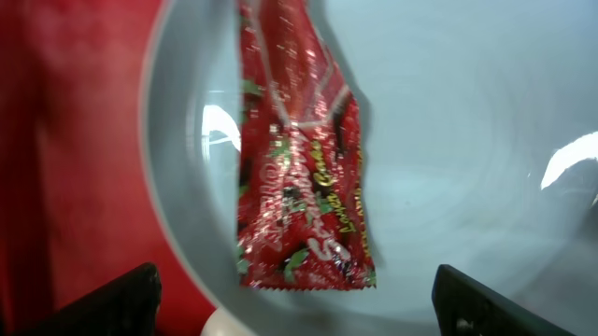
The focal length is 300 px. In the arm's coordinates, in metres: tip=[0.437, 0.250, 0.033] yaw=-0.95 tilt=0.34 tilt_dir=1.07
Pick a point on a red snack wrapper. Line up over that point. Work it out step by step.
Red snack wrapper: at (304, 251)
Going straight down, the gripper lands at: (305, 248)
Gap right in the picture ≈ -0.001 m
Gap up in the picture ≈ -0.002 m
Picture right, in the arm's axes = (cos(yaw), sin(yaw)) = (cos(-0.95), sin(-0.95)) = (0.582, -0.813)
Picture up, in the arm's axes = (-sin(yaw), cos(yaw)) = (0.813, 0.582)
Move = gap right × picture right + gap up × picture up = -0.001 × (0.582, -0.813) + (-0.002) × (0.813, 0.582) = (-0.002, 0.000) m
Goal = tip + move = (0.437, 0.250) + (-0.002, 0.000) = (0.435, 0.250) m
Distance to move = √((-0.002)² + 0.000²) = 0.002 m
Lined up before moving (within 0.02 m)? 0.002 < 0.02, so yes
